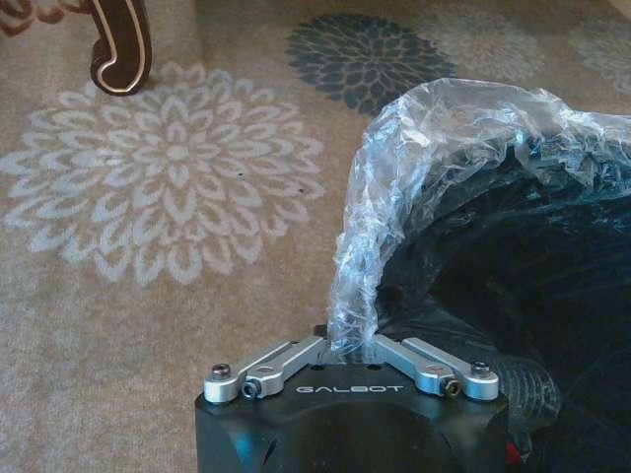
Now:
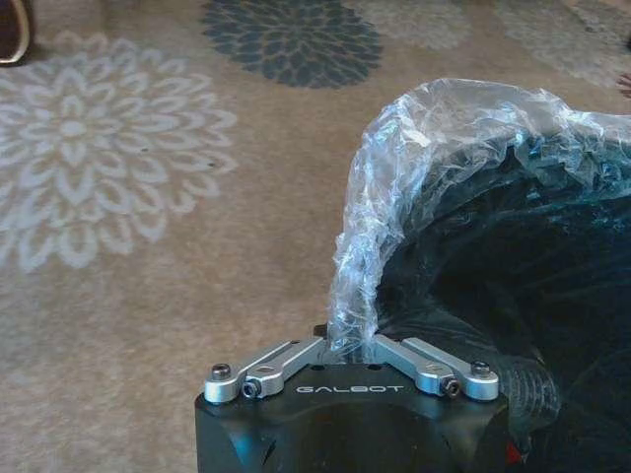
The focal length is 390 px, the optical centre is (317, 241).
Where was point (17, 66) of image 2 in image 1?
[129, 95]
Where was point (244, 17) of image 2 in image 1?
[326, 48]
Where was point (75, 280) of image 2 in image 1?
[182, 296]
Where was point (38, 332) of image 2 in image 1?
[152, 343]
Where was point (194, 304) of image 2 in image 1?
[289, 325]
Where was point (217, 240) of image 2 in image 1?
[308, 265]
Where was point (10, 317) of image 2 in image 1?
[128, 327]
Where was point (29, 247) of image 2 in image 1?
[143, 263]
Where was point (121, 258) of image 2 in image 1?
[222, 277]
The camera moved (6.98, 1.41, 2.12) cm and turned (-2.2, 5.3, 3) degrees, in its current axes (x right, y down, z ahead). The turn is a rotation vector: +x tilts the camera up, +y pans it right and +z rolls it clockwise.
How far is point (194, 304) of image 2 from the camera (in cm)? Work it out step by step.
Same point in image 1: (289, 325)
Lens distortion: small
With the camera's turn undone = (289, 325) rotated by (2.2, -5.3, -3) degrees = (257, 313)
Parallax in x = 257 - 194 = 63 px
Pixels from centre = 257 - 317 = -60 px
Depth = (focal length × move right - pixels from centre × move ahead) / parallax = (390 × 6.98 - (-60) × 2.12) / 63 = (2722.2 - (-127.2)) / 63 = 2849.4 / 63 = 45.2 cm
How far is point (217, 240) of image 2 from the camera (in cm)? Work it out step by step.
Same point in image 1: (308, 265)
Lens distortion: small
With the camera's turn undone = (308, 265) rotated by (2.2, -5.3, -3) degrees = (273, 251)
Parallax in x = 273 - 217 = 56 px
Pixels from centre = 273 - 317 = -44 px
Depth = (focal length × move right - pixels from centre × move ahead) / parallax = (390 × 6.98 - (-44) × 2.12) / 56 = (2722.2 - (-93.28)) / 56 = 2815.48 / 56 = 50.3 cm
